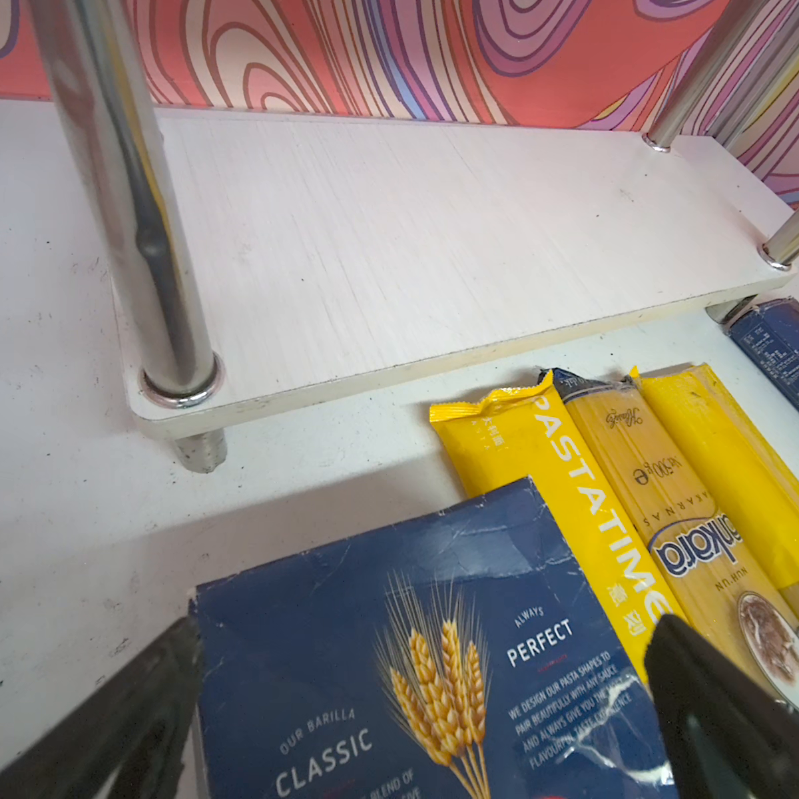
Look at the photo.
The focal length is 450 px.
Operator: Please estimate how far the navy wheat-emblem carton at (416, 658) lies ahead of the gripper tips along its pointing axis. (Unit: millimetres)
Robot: around 35 millimetres
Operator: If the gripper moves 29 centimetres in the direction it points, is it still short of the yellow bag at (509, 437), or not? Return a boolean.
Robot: false
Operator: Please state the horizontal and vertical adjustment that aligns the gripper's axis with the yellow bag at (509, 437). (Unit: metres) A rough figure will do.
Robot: 0.05 metres right, 0.05 metres down
